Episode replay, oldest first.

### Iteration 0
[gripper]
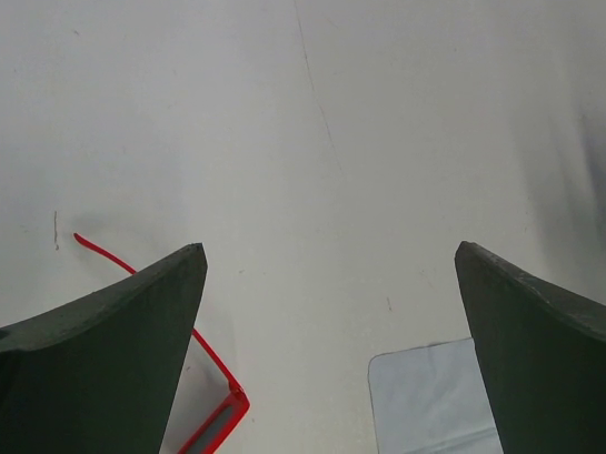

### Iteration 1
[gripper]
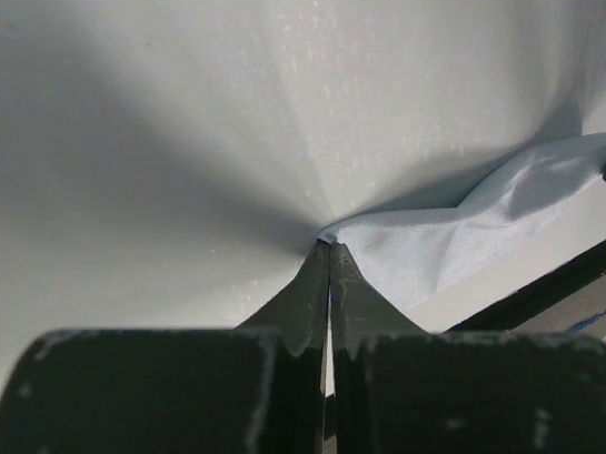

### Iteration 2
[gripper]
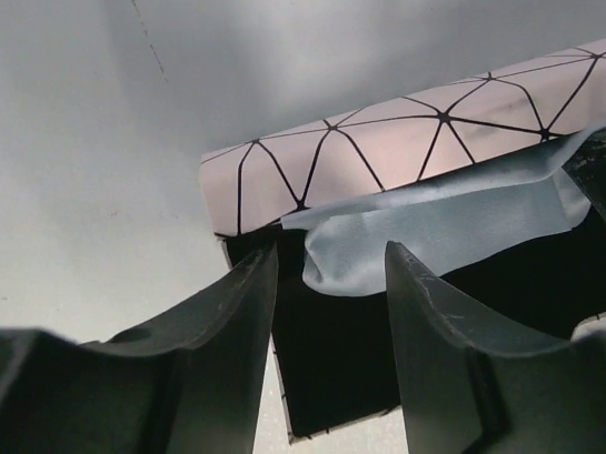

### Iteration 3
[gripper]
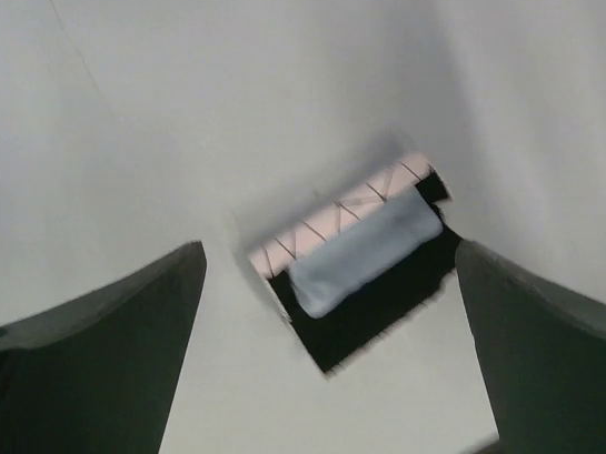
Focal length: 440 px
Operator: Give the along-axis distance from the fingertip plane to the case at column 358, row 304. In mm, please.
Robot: 71mm.
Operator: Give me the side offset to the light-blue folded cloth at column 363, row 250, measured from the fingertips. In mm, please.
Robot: 27mm right.
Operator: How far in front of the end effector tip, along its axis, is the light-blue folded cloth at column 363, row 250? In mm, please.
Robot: 109mm.
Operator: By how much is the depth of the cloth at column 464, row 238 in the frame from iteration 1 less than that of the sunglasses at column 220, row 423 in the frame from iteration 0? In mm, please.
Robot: 75mm.
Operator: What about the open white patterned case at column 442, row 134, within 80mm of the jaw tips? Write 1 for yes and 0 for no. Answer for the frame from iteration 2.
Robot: 1
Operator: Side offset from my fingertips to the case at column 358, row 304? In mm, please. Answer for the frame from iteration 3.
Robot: 22mm right.
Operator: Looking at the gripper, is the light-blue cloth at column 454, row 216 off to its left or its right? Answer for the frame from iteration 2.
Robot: Right.
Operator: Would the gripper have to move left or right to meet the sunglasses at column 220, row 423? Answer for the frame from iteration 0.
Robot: Left.
